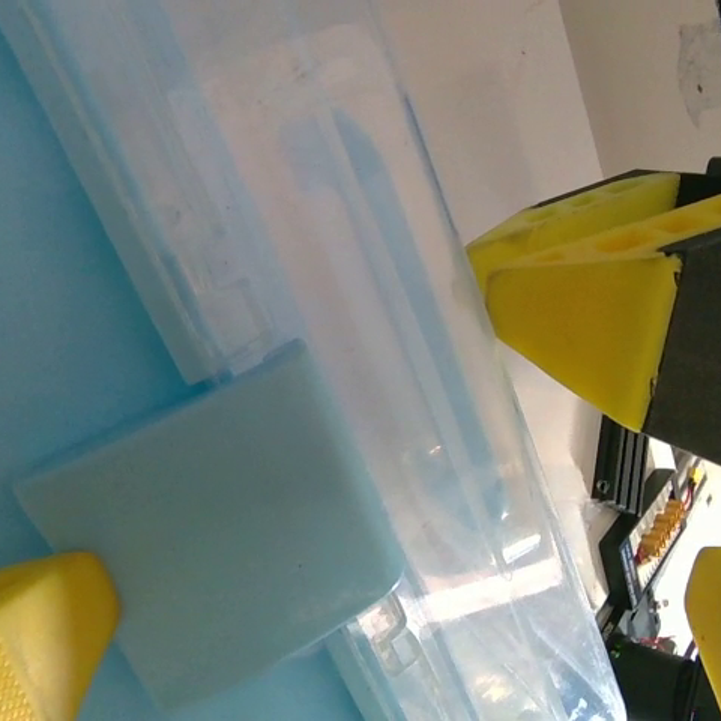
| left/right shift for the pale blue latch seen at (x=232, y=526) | 27 mm to the left. |
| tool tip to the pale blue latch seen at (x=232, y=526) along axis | 9 mm. |
